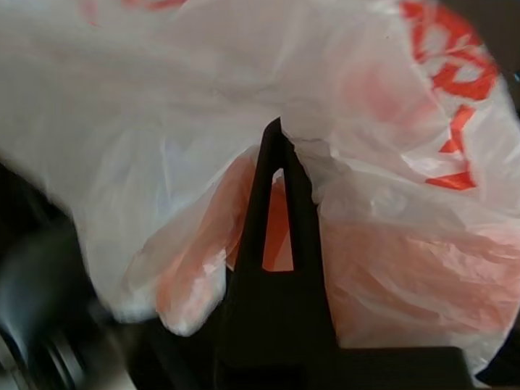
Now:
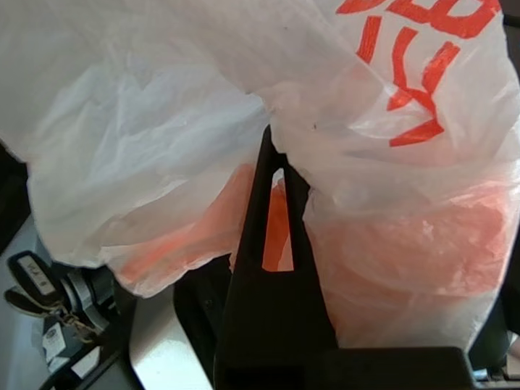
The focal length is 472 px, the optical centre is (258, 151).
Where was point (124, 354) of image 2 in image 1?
out of view
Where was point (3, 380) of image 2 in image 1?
out of view
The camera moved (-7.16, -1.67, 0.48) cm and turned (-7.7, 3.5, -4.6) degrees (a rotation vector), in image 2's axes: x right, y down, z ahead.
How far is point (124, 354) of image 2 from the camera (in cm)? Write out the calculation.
Same point in image 1: out of view, so can't triangulate
Depth by eye: about 35.3 cm
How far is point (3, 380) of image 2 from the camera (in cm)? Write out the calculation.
Same point in image 1: out of view, so can't triangulate
Depth by eye: about 51.0 cm
